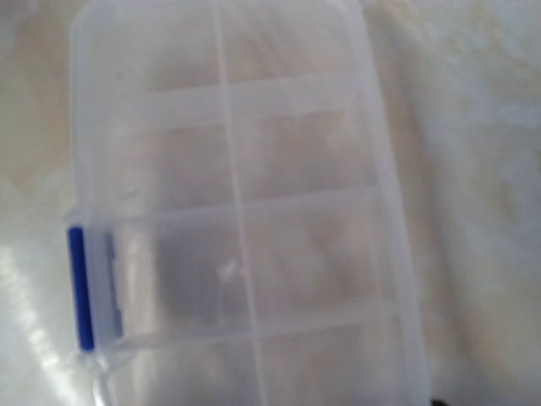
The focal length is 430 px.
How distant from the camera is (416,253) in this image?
0.111m

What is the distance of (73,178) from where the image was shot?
11.9 cm

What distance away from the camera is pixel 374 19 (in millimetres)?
124

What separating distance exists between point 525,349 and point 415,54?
0.090m

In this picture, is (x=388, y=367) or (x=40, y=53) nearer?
(x=388, y=367)

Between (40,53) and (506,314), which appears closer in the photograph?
(506,314)

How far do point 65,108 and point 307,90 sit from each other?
0.241 feet

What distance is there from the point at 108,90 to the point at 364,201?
82mm

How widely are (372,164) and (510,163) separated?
0.042 m

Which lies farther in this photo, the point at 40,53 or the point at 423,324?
the point at 40,53

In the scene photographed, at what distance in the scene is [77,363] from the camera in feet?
0.361

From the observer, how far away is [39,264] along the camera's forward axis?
11.6 cm

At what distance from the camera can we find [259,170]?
11.7cm

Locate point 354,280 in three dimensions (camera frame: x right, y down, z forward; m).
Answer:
(0.023, 0.020, 0.111)

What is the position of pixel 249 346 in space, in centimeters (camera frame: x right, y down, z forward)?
(-0.4, 3.7, 10.9)

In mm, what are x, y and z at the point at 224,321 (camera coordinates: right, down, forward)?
(-11, 31, 111)

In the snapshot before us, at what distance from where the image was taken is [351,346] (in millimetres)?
108

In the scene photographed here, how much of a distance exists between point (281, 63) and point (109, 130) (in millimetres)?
54

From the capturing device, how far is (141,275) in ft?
0.373

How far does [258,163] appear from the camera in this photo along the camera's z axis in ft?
0.385

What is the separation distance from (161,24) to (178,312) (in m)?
0.086
